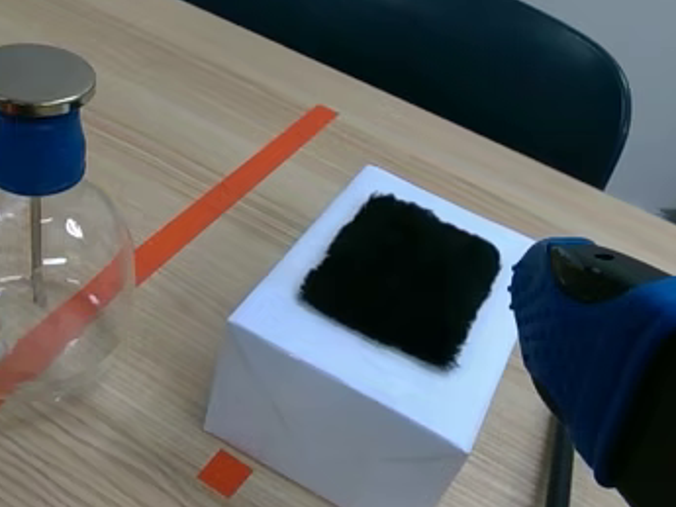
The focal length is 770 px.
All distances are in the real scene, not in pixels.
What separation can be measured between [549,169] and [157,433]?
0.40 meters

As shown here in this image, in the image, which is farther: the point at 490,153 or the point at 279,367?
the point at 490,153

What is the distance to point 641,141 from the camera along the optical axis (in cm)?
168.9

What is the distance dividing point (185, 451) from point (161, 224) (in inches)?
6.37

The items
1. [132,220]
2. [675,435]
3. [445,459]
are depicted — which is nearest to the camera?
[675,435]

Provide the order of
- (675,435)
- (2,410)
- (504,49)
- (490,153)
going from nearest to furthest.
(675,435)
(2,410)
(490,153)
(504,49)

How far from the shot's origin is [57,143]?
0.29 m

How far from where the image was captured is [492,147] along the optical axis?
63.3cm

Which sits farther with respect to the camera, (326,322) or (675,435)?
(326,322)

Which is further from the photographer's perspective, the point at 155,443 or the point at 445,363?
the point at 155,443

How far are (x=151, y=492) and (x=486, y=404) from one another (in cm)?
15.2

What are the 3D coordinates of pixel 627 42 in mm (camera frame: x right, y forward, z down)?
(562, 1510, -412)

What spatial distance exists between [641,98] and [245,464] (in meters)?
1.48

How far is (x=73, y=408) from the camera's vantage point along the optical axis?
361mm

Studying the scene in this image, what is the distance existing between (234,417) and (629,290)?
27.8cm

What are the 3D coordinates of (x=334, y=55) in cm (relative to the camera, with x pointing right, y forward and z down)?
(-0.4, 70.2, -18.2)

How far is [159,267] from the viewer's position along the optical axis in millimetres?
443

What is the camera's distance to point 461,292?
0.36 m

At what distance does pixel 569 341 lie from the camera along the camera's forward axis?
10.9 cm

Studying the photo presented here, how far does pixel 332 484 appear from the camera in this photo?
347 millimetres

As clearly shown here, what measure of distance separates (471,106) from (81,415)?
1.465 ft

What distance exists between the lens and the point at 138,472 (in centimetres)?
34.5

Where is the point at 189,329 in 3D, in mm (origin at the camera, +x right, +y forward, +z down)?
(-81, 414, 41)
